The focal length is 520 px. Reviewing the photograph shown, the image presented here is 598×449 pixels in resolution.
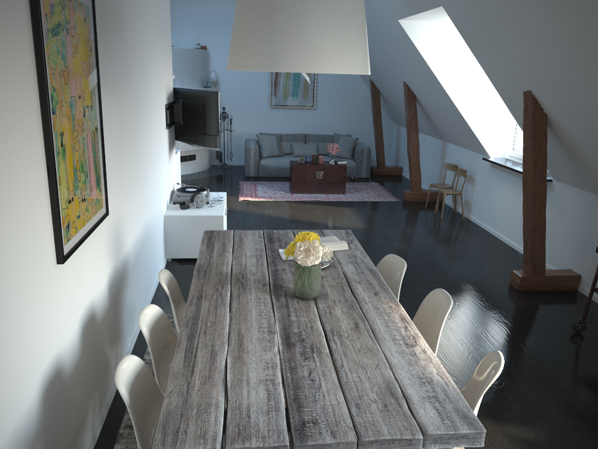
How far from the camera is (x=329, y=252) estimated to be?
8.91 ft

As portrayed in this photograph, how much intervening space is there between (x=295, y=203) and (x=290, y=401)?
20.2 ft

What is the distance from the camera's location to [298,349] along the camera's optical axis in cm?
228

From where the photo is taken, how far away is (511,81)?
4.67 m

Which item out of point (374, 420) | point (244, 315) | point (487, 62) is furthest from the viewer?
point (487, 62)

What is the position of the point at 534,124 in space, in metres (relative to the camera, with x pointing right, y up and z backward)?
(2.06, 0.87, -4.54)

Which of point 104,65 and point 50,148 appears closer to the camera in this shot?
point 50,148

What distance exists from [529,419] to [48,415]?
2.63 metres

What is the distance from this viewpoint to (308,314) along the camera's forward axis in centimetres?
261

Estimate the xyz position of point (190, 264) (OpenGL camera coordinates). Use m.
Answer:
(-1.13, -0.42, -5.39)

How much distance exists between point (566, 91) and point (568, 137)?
0.64m

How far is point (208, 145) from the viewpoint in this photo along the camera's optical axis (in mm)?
5713

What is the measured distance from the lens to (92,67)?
2.66 m

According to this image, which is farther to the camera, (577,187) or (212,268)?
(577,187)

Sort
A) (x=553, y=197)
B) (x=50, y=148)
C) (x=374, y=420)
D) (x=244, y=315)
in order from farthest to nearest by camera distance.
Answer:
(x=553, y=197), (x=244, y=315), (x=50, y=148), (x=374, y=420)

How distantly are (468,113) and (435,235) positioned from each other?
162 centimetres

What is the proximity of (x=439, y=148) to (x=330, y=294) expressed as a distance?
6.37m

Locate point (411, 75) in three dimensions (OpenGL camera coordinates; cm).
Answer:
(160, 212, -736)

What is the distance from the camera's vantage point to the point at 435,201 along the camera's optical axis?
8.41 meters

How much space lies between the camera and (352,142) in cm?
1025

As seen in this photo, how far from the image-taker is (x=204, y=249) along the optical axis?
3495mm

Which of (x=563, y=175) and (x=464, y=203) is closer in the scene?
(x=563, y=175)

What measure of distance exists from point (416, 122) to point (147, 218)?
199 inches
